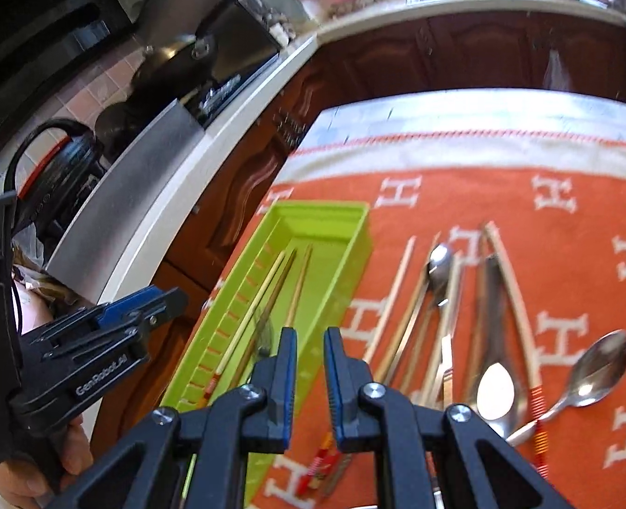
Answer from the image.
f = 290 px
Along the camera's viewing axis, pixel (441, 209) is 25.9 cm out.
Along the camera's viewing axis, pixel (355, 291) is 25.4 cm out.
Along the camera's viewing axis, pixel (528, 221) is 20.5 cm out.
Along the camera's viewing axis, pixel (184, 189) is 36.9 cm out.
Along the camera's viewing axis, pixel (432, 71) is 69.7 cm out.
